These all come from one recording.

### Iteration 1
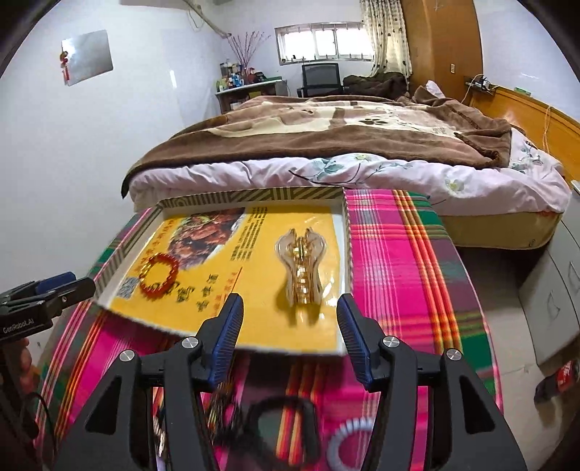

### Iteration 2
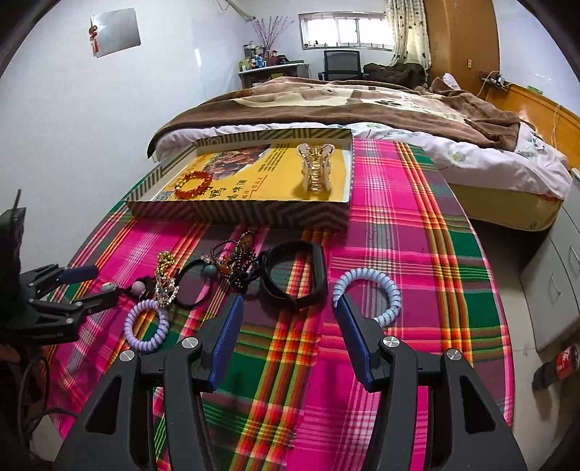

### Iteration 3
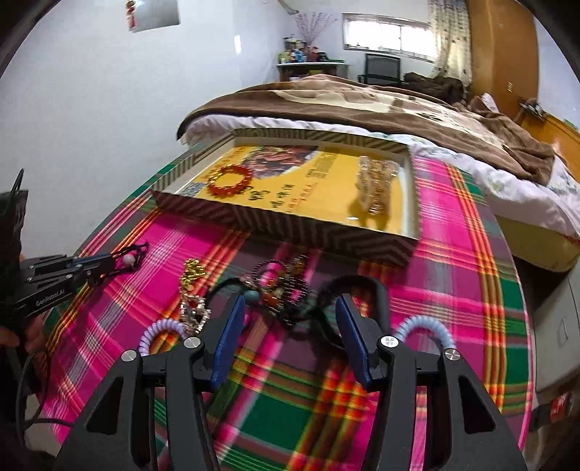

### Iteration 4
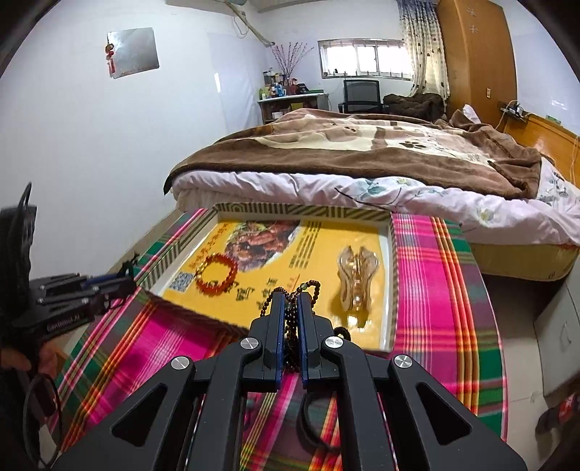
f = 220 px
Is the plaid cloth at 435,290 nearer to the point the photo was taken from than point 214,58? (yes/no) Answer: Yes.
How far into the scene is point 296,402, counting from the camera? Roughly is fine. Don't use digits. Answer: Seventeen centimetres.
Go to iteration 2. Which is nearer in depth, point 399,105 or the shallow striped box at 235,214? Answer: The shallow striped box at 235,214.
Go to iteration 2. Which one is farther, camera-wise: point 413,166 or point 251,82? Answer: Point 251,82.
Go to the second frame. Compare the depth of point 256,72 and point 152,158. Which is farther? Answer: Point 256,72.
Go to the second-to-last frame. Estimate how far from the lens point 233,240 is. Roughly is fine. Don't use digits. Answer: Twenty-two centimetres.
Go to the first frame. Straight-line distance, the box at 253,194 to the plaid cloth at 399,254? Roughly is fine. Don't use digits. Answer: Twenty-two centimetres.
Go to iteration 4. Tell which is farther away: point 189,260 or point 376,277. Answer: Point 189,260.
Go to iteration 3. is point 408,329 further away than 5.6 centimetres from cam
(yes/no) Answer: Yes.
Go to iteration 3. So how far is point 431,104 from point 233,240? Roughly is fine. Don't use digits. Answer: One hundred seventy-three centimetres.
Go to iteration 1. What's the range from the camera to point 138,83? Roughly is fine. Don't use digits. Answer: One hundred seven centimetres.
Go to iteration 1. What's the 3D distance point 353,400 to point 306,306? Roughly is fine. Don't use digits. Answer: Ten centimetres.
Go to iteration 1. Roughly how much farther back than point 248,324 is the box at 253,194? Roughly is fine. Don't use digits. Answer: Thirteen centimetres.
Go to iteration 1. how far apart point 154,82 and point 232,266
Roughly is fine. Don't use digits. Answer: One hundred ninety-six centimetres.
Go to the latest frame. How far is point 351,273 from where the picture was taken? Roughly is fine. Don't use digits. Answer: Twenty-three centimetres.
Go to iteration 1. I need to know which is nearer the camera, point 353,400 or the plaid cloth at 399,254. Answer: Point 353,400.
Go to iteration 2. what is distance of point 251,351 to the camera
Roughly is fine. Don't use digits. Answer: Fifteen centimetres.
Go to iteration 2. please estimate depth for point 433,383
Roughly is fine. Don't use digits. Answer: Six centimetres.
